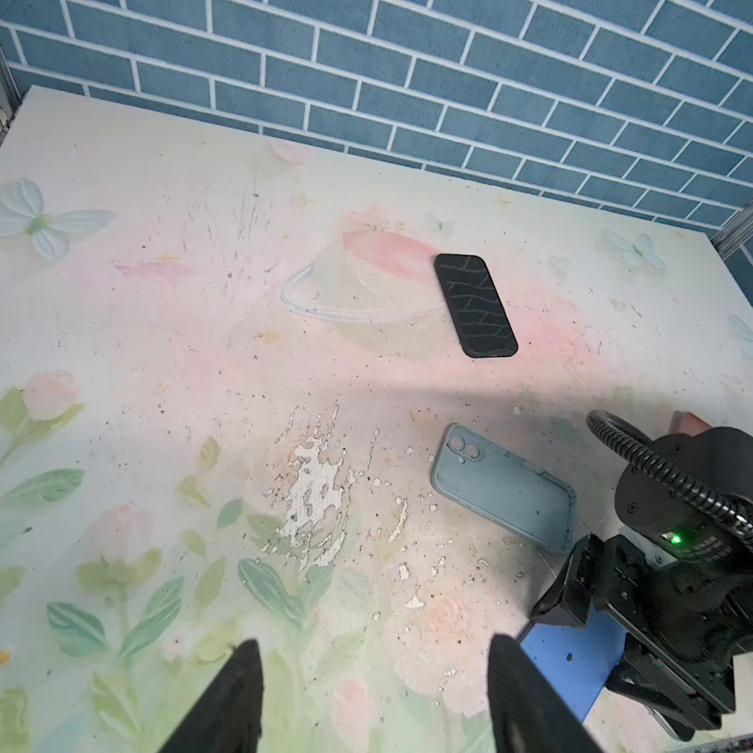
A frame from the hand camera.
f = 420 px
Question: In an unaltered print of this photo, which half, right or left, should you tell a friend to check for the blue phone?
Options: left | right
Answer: right

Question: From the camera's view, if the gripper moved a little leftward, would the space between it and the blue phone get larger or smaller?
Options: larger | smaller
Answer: larger

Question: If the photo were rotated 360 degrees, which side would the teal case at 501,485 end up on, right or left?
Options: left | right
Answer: right

